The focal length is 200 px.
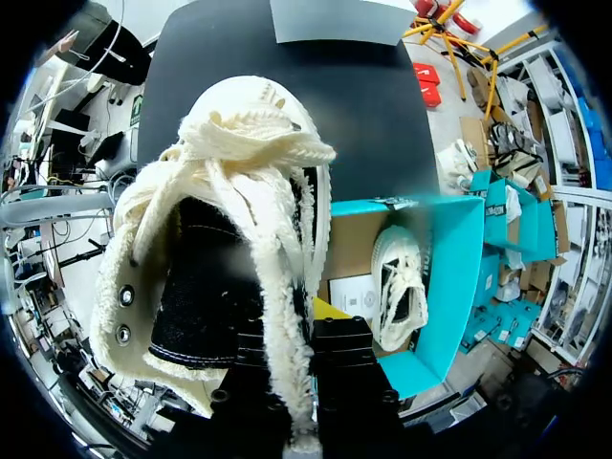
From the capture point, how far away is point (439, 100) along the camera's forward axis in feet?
3.142

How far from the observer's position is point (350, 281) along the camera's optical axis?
39.2 centimetres

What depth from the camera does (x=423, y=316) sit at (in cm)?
29.7

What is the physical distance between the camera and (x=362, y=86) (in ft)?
1.092

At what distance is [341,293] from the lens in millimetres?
395

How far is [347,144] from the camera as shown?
352 mm

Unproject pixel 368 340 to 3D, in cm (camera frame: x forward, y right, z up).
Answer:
(7.3, 2.6, -4.8)

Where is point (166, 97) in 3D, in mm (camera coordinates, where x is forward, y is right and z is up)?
(317, -334, 310)

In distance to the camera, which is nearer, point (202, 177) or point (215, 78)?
point (202, 177)

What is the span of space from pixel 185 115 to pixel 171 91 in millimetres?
102

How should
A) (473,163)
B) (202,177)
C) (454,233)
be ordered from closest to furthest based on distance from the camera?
(202,177) → (454,233) → (473,163)

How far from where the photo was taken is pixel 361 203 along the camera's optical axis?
0.946 feet

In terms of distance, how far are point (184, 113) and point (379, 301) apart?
581 mm

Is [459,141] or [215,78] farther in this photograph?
[459,141]

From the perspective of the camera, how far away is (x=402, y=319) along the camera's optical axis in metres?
0.317

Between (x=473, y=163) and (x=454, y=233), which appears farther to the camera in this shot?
(x=473, y=163)

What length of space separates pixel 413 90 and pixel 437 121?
3.610 ft

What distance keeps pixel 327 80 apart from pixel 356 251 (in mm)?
350

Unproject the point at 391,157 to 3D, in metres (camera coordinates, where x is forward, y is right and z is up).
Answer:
(0.356, 0.165, 0.137)

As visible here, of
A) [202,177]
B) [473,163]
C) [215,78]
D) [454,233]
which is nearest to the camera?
[202,177]

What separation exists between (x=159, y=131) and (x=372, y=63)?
505mm

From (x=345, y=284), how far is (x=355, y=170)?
224 millimetres

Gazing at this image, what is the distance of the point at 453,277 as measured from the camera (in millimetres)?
294
